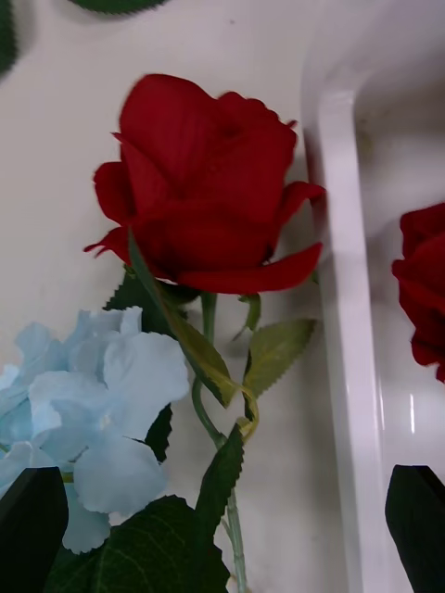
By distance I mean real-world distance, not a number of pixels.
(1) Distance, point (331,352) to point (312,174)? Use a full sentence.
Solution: The actual distance between point (331,352) and point (312,174) is close to 73 millimeters.
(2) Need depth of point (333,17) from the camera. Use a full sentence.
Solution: The image puts point (333,17) at a depth of 146 millimeters.
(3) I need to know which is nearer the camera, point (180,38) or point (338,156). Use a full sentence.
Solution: When point (180,38) and point (338,156) are compared by distance to the camera, the closer is point (338,156).
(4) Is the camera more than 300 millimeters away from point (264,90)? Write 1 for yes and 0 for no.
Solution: 0
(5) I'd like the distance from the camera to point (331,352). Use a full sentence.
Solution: Point (331,352) appears at a camera distance of 155 millimeters.
